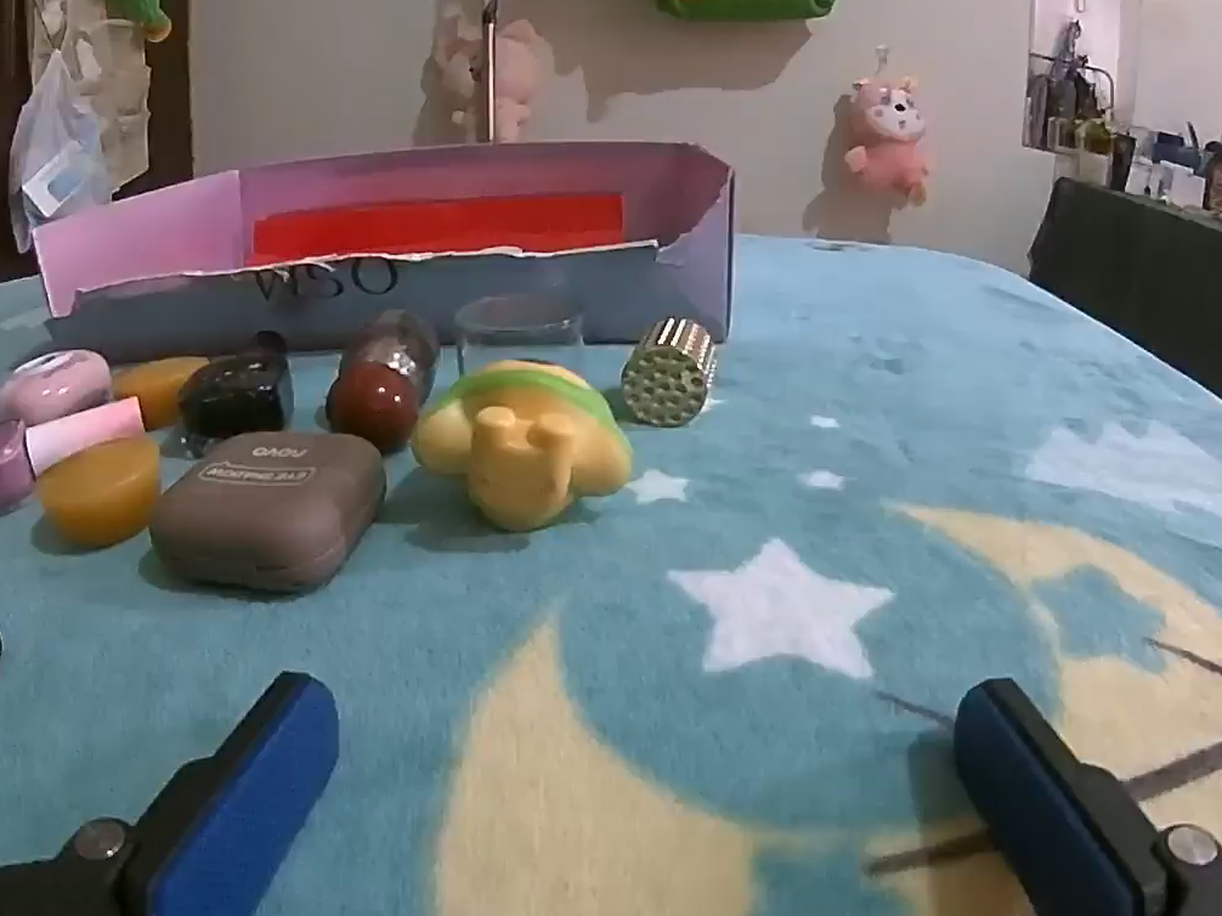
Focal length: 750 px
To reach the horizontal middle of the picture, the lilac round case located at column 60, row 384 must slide right.
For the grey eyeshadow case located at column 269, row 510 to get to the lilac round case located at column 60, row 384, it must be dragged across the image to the left.
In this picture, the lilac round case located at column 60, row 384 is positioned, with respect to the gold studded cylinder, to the left.
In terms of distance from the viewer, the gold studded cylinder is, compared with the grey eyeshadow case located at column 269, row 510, farther.
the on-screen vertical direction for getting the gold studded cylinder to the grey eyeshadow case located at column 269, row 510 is down
